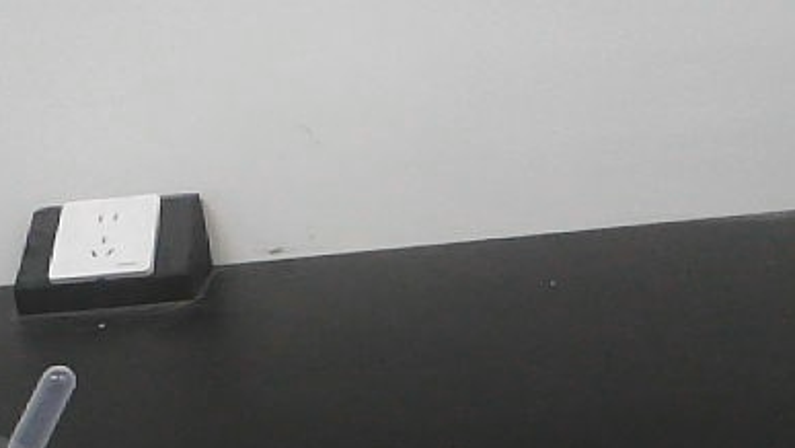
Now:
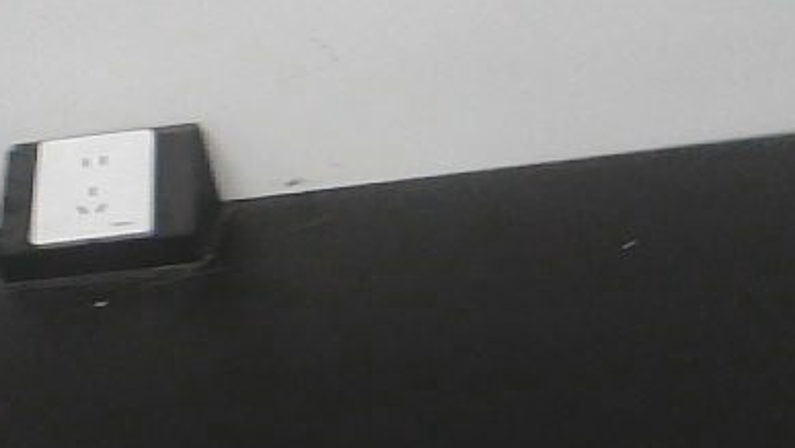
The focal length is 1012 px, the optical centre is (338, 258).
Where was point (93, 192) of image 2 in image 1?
[104, 240]
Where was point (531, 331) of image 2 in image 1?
[464, 333]
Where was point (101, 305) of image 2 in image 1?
[102, 326]
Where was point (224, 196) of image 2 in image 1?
[217, 259]
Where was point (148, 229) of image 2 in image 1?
[148, 268]
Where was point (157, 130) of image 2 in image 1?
[163, 197]
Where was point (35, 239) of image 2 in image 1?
[52, 275]
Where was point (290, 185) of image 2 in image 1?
[273, 254]
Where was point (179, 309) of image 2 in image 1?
[171, 327]
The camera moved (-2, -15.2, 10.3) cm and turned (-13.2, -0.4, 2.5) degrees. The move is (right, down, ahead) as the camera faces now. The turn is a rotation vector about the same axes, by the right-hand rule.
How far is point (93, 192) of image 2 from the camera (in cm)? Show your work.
Match in image 1: (104, 240)
Lens distortion: small
With the camera's turn undone = (104, 240) rotated by (13.2, 0.4, -2.5) degrees = (99, 12)
Shift in y = 12 - 192 = -180 px
Pixels from centre = 12 - 258 = -246 px
Depth = (focal length * move down - pixels from centre * move ahead) / shift = (1012 * (-15.2) - (-246) * 10.3) / (-180) = (-15382.4 - (-2533.8)) / (-180) = -12848.6 / (-180) = 71.4 cm
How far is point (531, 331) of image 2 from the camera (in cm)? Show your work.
Match in image 1: (464, 333)
Lens distortion: small
With the camera's turn undone = (464, 333) rotated by (13.2, 0.4, -2.5) degrees = (471, 93)
Shift in y = 93 - 331 = -238 px
Pixels from centre = 93 - 258 = -165 px
Depth = (focal length * move down - pixels from centre * move ahead) / shift = (1012 * (-15.2) - (-165) * 10.3) / (-238) = (-15382.4 - (-1699.5)) / (-238) = -13682.9 / (-238) = 57.5 cm
